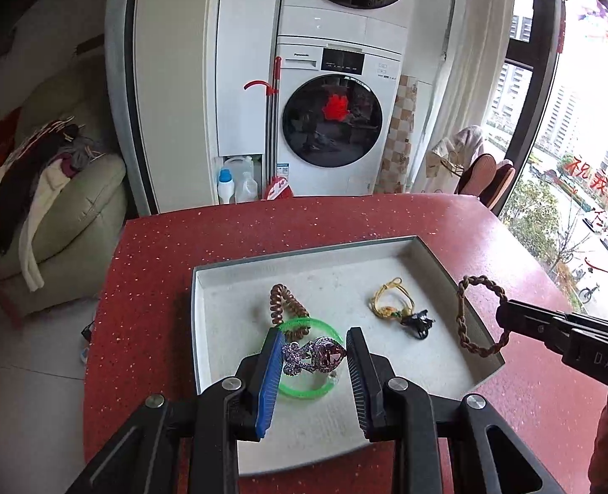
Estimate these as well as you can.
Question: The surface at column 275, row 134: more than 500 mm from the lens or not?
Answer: yes

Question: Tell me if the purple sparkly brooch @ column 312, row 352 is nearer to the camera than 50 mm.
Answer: no

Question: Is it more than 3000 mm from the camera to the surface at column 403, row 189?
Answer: no

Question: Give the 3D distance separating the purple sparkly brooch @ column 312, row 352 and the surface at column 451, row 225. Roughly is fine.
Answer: about 426 mm

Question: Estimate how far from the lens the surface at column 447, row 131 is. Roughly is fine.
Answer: about 1069 mm

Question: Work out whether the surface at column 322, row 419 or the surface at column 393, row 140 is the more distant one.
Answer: the surface at column 393, row 140

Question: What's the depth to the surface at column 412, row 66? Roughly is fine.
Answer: about 1104 mm

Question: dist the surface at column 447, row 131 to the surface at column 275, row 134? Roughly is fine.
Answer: about 843 mm

